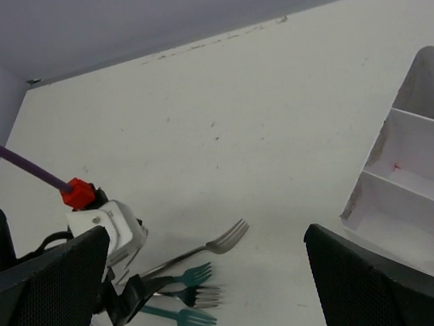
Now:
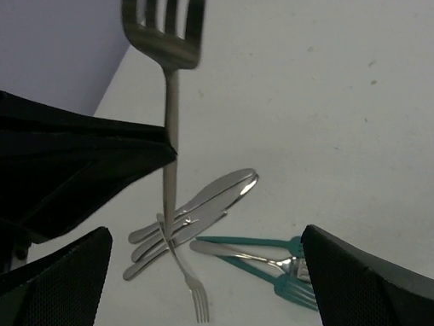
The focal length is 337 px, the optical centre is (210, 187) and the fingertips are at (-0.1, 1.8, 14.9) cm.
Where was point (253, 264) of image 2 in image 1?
[156, 305]
